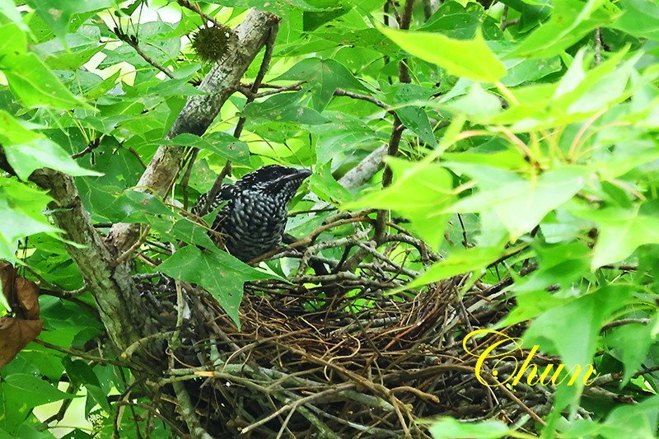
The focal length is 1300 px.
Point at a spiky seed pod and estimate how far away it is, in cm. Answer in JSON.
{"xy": [212, 43], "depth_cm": 101.8}
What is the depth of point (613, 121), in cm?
64.8
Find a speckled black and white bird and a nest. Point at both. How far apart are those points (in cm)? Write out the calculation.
Speckled black and white bird: pixel (254, 209), depth: about 117.9 cm
Nest: pixel (345, 351), depth: about 103.1 cm
Gap in the image plane: about 13.9 cm
Depth gap = 117.9 - 103.1 = 14.8 cm
Distance = sqrt(gap in the image plane^2 + depth gap^2) = sqrt(13.9^2 + 14.8^2) = 20.3 cm
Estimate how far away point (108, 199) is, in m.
0.95
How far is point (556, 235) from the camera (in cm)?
67.0
